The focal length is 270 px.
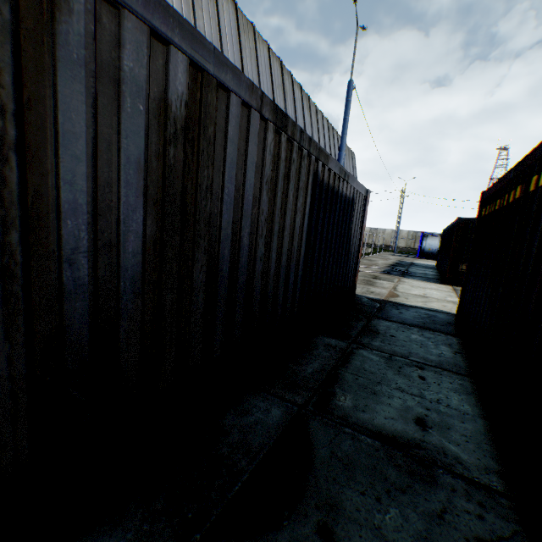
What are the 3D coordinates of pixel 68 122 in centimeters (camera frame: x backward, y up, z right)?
(-128, 70, -96)

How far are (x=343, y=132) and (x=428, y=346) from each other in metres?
9.32

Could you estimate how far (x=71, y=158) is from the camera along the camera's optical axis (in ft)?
4.32

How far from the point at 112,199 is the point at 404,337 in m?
5.15

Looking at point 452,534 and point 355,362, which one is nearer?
point 452,534

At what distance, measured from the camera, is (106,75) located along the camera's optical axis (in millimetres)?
1409

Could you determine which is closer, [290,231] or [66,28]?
[66,28]

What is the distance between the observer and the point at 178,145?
1835 mm

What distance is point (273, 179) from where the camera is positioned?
3006mm

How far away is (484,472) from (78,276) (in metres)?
3.24

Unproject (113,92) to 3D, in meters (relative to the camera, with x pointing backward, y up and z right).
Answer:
(-1.45, 0.95, -0.84)

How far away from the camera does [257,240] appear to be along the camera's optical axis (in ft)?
9.48

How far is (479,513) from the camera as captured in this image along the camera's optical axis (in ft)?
6.02

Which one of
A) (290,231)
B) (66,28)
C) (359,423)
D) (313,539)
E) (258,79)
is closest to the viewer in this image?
(66,28)

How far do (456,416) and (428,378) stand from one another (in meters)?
0.77

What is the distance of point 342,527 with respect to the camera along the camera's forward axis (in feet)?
5.46

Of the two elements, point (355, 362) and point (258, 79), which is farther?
point (258, 79)

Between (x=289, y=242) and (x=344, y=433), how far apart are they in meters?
2.22

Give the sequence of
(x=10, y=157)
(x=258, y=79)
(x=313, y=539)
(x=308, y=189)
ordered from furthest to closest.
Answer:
1. (x=258, y=79)
2. (x=308, y=189)
3. (x=313, y=539)
4. (x=10, y=157)

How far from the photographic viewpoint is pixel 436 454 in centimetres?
231

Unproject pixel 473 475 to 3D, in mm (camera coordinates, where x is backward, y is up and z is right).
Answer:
(-2135, -1611, 1598)

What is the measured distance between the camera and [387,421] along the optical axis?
268 cm

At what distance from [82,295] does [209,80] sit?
171 centimetres
